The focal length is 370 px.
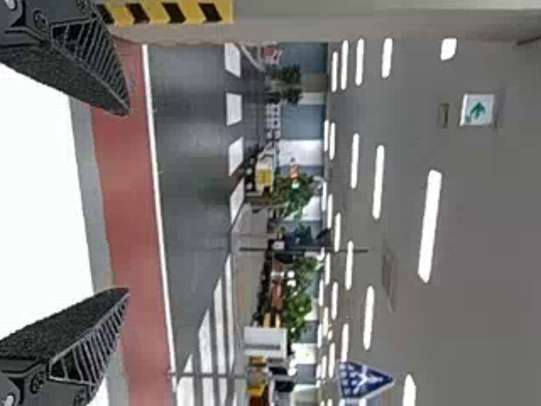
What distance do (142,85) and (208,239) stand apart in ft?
8.954

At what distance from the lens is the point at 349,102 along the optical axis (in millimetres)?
9572

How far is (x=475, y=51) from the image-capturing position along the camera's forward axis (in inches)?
122.24

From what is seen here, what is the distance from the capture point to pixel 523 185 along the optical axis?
2.474 meters

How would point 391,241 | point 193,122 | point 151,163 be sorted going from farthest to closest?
point 391,241, point 193,122, point 151,163

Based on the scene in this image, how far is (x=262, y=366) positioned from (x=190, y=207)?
18.749ft

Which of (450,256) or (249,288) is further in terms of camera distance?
(249,288)

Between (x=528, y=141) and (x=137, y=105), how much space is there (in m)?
2.721

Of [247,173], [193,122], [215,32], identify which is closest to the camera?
[215,32]

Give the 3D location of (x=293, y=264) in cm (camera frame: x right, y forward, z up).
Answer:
(87.6, 1416.1, -238.1)

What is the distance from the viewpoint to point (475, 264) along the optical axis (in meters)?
3.112

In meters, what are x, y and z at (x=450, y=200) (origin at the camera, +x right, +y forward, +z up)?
(1.784, 3.608, 0.025)

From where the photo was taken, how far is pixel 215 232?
18.505ft

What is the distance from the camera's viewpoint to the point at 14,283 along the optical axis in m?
0.415

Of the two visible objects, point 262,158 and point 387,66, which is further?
point 262,158

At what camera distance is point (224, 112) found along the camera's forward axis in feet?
20.547

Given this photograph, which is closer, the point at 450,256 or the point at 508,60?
the point at 508,60

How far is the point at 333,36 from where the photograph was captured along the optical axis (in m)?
2.373

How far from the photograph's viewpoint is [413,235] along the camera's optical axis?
15.304 feet

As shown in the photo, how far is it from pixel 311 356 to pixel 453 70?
12947 millimetres

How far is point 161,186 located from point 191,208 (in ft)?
3.473

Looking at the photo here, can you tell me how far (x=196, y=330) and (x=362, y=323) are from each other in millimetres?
4155

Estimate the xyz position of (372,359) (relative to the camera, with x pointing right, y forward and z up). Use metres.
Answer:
(1.847, 6.593, -2.830)
